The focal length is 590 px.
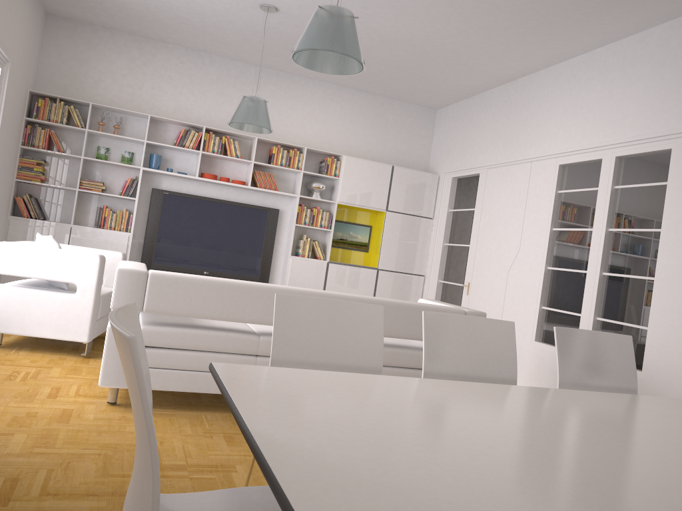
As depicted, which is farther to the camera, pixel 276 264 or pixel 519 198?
pixel 276 264

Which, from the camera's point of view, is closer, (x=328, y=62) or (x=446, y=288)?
(x=328, y=62)

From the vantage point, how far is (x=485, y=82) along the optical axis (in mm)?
7329

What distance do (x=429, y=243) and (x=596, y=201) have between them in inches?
124

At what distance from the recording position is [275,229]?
7965 millimetres

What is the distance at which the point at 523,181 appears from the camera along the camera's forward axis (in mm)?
6632

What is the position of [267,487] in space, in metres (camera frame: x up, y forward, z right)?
(-0.64, 1.56, -0.19)

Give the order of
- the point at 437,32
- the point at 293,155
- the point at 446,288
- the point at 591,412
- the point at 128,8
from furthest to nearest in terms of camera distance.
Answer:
1. the point at 446,288
2. the point at 293,155
3. the point at 128,8
4. the point at 437,32
5. the point at 591,412

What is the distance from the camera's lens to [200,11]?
637cm

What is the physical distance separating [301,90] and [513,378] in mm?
6340

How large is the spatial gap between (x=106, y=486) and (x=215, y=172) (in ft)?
18.5

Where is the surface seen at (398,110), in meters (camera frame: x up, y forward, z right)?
(1.96, 8.69, 0.85)

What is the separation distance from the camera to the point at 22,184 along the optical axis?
7024 mm

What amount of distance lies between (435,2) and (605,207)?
2431mm

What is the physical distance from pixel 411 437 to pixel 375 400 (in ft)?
1.01

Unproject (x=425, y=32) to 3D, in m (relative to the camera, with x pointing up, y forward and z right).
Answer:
(2.16, 6.05, 0.86)

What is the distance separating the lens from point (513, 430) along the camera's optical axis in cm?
155

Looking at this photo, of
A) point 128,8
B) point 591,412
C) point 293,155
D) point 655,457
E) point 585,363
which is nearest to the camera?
point 655,457

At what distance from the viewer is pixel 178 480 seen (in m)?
2.67

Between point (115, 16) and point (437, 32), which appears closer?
point (437, 32)

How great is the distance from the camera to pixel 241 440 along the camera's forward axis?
3323 millimetres

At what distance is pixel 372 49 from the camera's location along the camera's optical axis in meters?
6.75

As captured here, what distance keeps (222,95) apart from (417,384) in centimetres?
662
